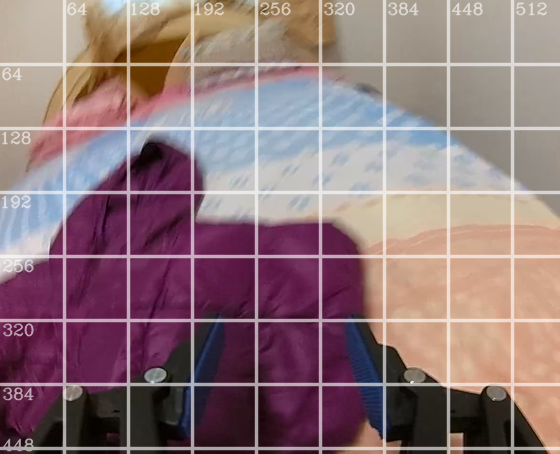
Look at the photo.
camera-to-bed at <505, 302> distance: 16.4 cm
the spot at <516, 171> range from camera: 94.2 cm
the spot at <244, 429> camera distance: 11.5 cm
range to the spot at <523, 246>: 21.6 cm
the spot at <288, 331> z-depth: 16.2 cm
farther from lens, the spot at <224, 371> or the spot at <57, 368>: The spot at <57, 368>
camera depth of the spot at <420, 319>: 17.5 cm
